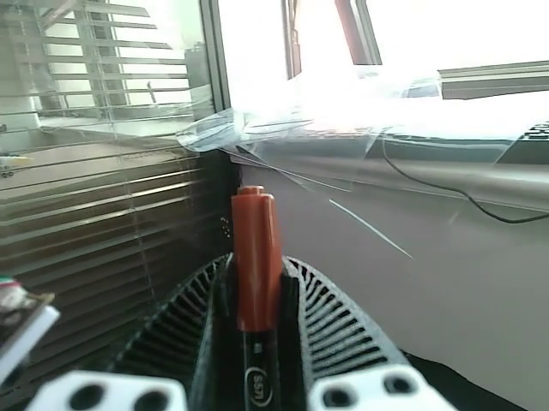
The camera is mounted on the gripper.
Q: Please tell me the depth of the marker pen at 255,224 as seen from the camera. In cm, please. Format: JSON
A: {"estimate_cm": 12.3}
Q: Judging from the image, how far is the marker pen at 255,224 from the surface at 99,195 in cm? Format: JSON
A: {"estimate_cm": 52.6}
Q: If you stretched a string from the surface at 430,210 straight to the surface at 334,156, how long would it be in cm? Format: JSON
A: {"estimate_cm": 12.5}
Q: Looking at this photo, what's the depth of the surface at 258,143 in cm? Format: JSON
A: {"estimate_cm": 51.2}
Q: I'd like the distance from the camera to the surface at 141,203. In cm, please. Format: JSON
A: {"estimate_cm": 62.1}
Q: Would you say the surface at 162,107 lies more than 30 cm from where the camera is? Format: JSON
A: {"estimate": true}
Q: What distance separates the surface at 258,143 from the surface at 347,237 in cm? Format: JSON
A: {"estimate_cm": 17.9}
